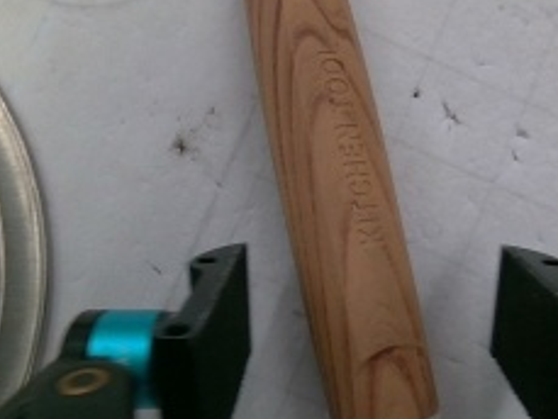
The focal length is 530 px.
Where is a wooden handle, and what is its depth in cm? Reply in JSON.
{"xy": [313, 76], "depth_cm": 9.7}
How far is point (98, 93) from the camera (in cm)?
11.5
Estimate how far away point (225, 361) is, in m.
0.082
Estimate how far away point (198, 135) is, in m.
0.115
